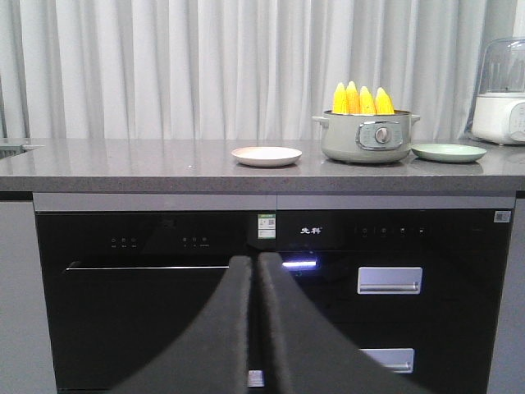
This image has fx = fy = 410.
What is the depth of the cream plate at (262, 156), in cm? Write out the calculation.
Actual size ≈ 18.7 cm
Edge pixels: (232, 156), (300, 156)
Size in the image = 300 - 232 = 68 px
Distance = focal length * actual size / size in the image = 410 * 18.7 / 68 = 112.8 cm
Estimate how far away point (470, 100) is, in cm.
151.6
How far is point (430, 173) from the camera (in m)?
0.98
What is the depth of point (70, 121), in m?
1.56
